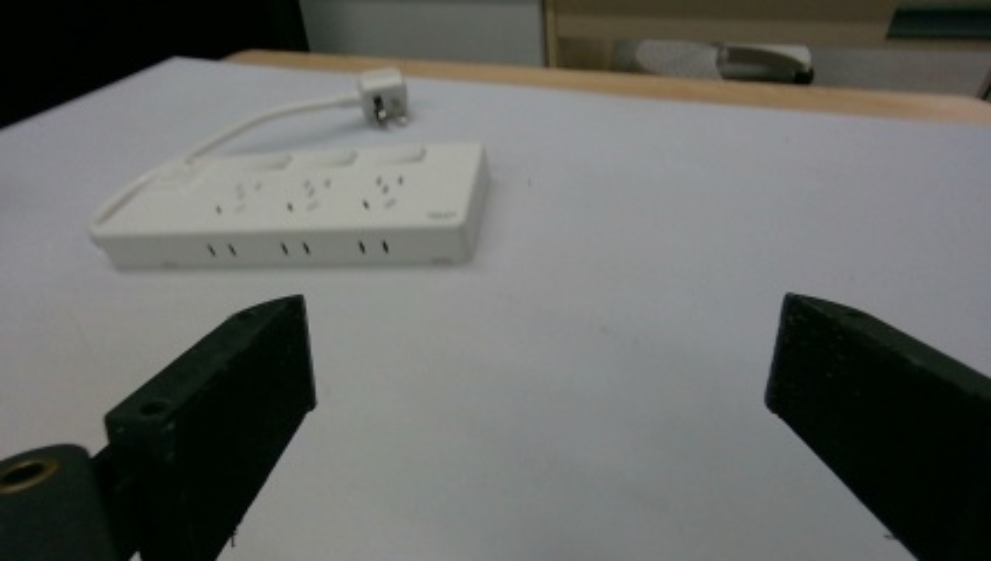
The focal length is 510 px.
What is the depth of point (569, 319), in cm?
22.2
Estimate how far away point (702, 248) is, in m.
0.246
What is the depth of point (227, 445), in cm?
6.9
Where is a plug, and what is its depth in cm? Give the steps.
Pixel: (379, 82)
Endpoints: (380, 71), (386, 122)
Apparent span = √((386 − 380)² + (122 − 71)²) = 51 px
True span ≈ 3.7 cm
Distance from the camera = focal length × true span / apparent span = 510 × 3.7 / 51 = 37.0 cm
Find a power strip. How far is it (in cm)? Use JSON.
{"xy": [377, 204], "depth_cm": 26.6}
